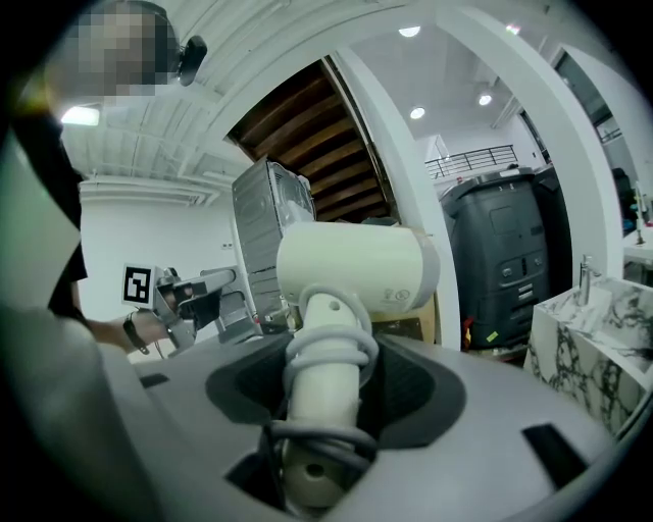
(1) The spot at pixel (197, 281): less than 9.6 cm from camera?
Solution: no
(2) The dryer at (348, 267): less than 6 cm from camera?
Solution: no
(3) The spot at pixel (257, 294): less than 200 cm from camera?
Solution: yes
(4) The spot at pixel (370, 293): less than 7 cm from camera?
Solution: no
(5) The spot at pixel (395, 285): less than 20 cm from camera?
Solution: yes
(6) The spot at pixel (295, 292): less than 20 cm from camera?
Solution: yes
